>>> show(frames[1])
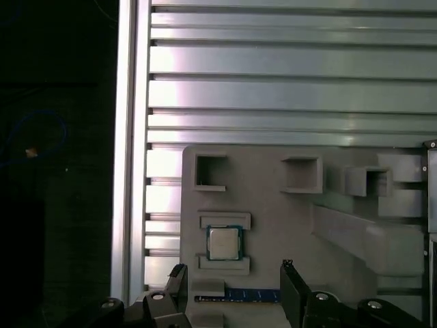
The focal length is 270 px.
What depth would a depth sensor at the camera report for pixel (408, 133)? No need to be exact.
about 308 mm
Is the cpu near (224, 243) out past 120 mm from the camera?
yes
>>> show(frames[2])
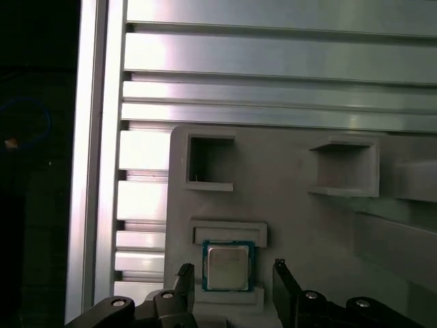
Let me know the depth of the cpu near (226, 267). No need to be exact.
about 193 mm
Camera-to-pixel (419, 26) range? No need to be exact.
about 221 mm
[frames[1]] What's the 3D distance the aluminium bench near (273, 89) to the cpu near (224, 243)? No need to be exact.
about 179 mm
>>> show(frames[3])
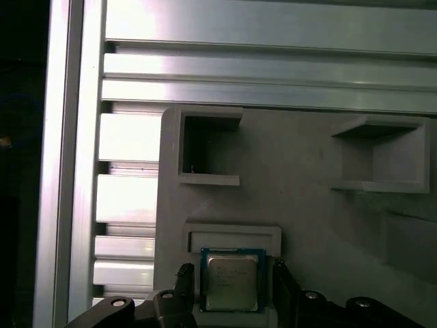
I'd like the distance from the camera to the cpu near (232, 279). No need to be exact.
about 154 mm
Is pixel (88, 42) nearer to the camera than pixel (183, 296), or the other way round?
pixel (183, 296)
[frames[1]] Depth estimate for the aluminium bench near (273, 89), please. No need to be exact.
about 308 mm
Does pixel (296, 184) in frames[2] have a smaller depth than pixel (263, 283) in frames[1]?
yes
